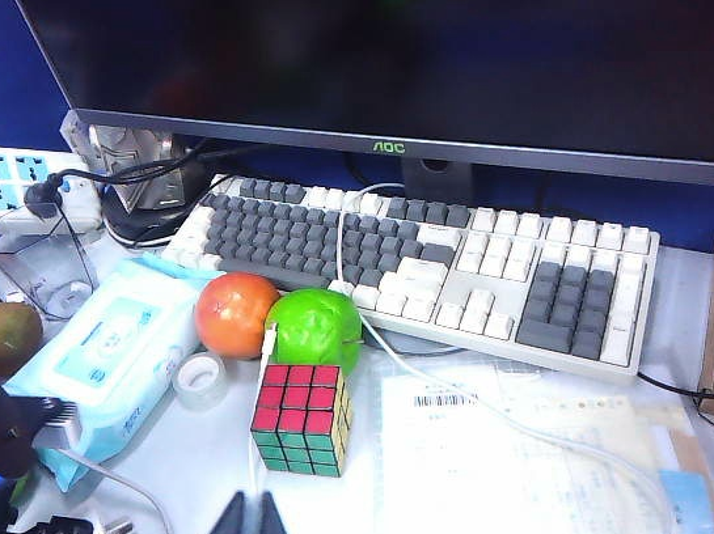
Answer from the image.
To move the view from the monitor over to the green apple, should the camera pan right or left? left
After applying np.flipud to the image, which would appear higher, the monitor or the green apple? the green apple
Measured horizontally, which side edge of the photo is a shorter distance from the monitor: left or right? right
